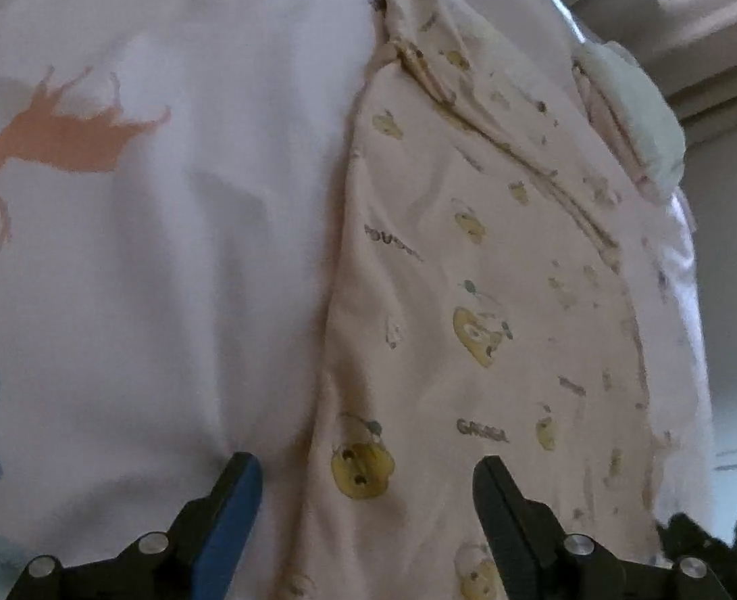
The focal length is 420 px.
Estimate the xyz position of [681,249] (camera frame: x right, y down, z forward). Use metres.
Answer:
(0.662, -0.133, 0.698)

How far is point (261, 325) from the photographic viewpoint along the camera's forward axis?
0.392ft

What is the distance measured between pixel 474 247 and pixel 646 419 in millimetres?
262

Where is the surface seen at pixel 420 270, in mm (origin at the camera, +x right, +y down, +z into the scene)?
(21, -12, 166)

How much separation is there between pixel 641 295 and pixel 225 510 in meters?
0.503

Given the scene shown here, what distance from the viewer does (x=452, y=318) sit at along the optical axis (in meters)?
0.168

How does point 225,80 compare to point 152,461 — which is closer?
point 152,461

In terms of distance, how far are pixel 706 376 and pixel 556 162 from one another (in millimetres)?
714

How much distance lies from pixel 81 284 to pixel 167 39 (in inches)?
4.37

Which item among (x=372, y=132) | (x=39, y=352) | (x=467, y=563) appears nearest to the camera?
(x=39, y=352)

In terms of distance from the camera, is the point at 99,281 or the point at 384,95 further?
the point at 384,95

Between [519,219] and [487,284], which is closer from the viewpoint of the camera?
[487,284]

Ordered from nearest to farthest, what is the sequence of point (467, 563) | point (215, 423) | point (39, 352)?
point (39, 352) → point (215, 423) → point (467, 563)

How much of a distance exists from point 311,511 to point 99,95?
150 millimetres

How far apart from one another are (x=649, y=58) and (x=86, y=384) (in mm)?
1657

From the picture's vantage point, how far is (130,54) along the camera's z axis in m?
0.118

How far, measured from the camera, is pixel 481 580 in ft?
0.414

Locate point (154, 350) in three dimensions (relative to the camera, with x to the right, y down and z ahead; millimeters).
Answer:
(-56, 12, 97)

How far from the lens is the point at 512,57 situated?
1.356ft

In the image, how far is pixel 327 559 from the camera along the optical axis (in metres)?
0.103

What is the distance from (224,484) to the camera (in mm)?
87

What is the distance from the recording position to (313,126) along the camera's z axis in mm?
164

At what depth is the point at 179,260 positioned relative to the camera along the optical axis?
0.109 m
